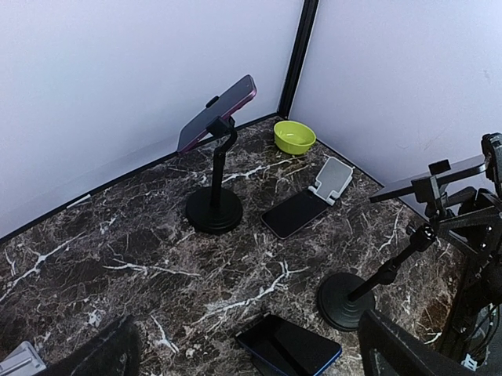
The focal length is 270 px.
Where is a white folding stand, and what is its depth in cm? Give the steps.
Pixel: (333, 176)
Opposite edges: (320, 198), (343, 163)
Span in pixels = sqrt((343 - 320)^2 + (198 - 163)^2) = 42 px
Physical span ≈ 9.5 cm
Depth = focal length * physical span / span in pixels = 270 * 9.5 / 42 = 61.1 cm
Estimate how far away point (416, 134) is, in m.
0.60
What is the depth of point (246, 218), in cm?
53.0
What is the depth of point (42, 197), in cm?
44.3
